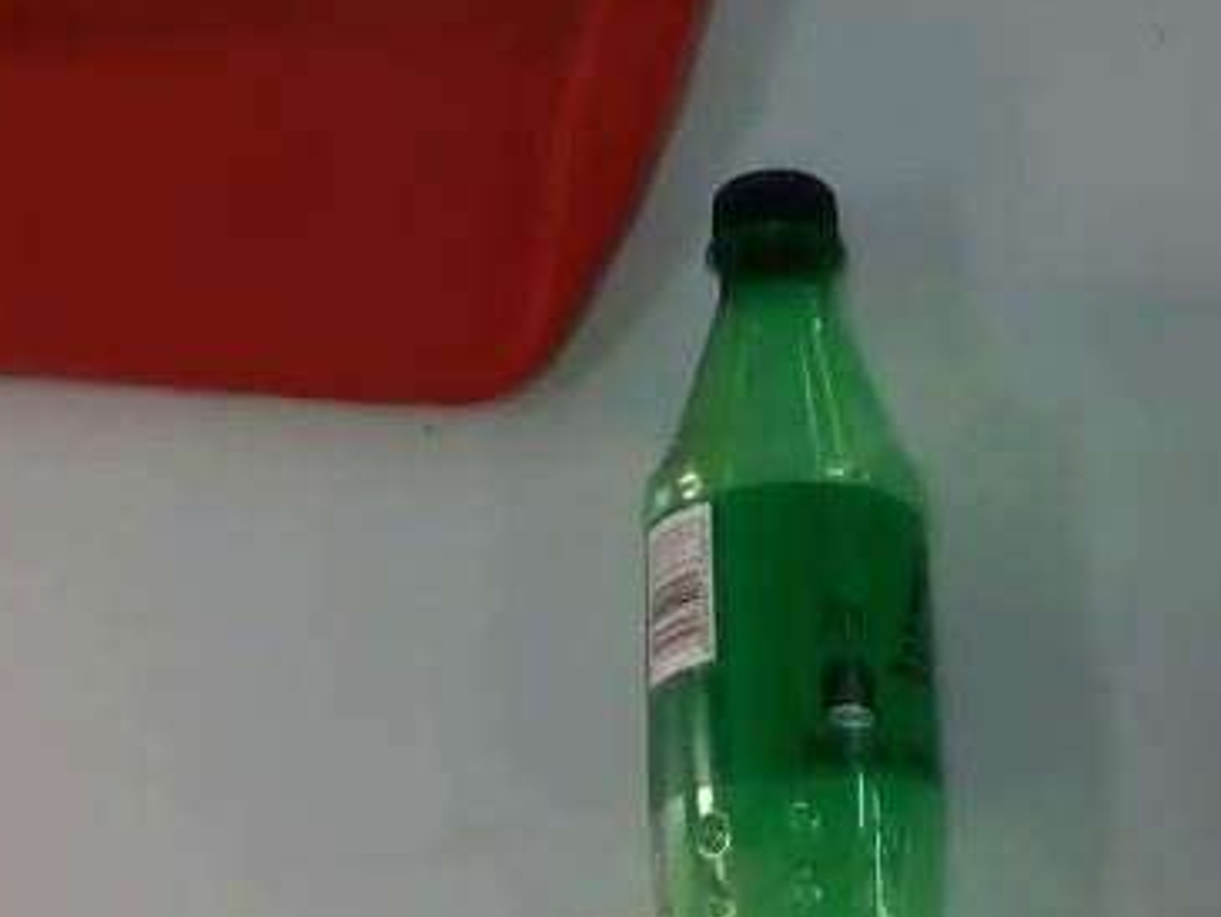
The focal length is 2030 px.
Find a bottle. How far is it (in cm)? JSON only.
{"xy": [797, 751], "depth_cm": 39.7}
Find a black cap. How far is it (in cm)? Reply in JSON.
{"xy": [774, 219], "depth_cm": 46.3}
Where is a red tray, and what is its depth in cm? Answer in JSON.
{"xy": [299, 102], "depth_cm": 54.3}
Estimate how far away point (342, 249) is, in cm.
52.3
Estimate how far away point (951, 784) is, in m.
0.452
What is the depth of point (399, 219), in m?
0.524
